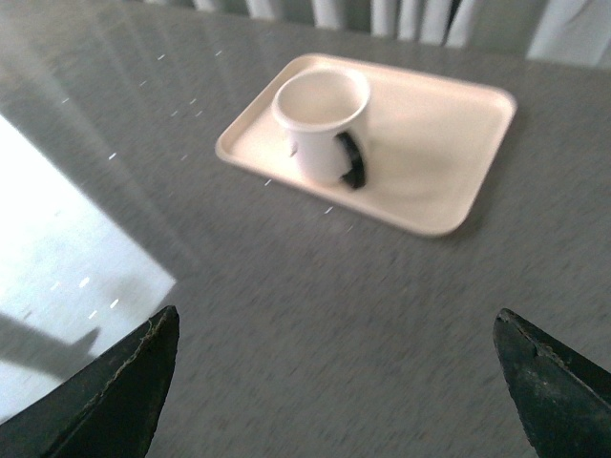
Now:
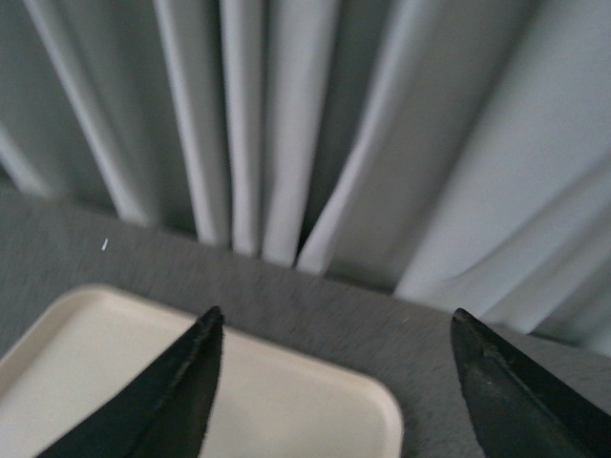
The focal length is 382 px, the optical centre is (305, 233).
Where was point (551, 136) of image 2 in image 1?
out of view
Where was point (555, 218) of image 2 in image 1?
out of view
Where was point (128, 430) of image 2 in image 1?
on the gripper
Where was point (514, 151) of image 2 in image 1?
out of view
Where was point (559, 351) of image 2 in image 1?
out of view
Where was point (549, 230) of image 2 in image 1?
out of view
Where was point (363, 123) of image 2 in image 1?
out of view
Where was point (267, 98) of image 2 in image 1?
out of view
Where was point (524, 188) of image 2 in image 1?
out of view
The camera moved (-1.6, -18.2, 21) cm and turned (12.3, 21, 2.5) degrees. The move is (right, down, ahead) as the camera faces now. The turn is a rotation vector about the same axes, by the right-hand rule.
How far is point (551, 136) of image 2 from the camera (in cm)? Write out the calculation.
Match in image 1: out of view, so can't triangulate
Estimated depth ≈ 21.3 cm
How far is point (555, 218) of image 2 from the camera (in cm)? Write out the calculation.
Match in image 1: out of view, so can't triangulate
Estimated depth ≈ 24.7 cm
